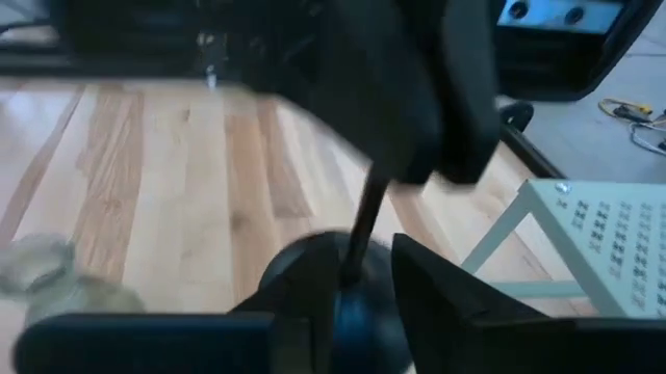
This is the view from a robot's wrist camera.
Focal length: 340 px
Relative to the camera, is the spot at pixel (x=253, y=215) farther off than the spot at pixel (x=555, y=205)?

Yep.

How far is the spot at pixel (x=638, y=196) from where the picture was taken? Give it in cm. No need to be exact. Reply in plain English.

The spot at pixel (x=638, y=196) lies at roughly 22 centimetres from the camera.

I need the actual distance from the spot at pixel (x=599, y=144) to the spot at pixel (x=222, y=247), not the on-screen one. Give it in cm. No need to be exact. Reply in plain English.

The 3D distance between the spot at pixel (x=599, y=144) and the spot at pixel (x=222, y=247) comes to 292 centimetres.

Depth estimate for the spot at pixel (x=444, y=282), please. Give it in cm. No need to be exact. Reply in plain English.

In this image, the depth of the spot at pixel (x=444, y=282) is roughly 7 centimetres.

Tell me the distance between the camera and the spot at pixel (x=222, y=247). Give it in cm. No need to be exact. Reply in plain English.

From the lens, the spot at pixel (x=222, y=247) is about 31 centimetres away.

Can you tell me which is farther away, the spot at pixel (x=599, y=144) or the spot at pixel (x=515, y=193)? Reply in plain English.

For the spot at pixel (x=599, y=144) versus the spot at pixel (x=515, y=193), the deeper object is the spot at pixel (x=599, y=144).

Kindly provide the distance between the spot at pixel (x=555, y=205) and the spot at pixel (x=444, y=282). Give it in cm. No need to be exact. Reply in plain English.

Straight-line distance, the spot at pixel (x=555, y=205) to the spot at pixel (x=444, y=282): 18 centimetres.

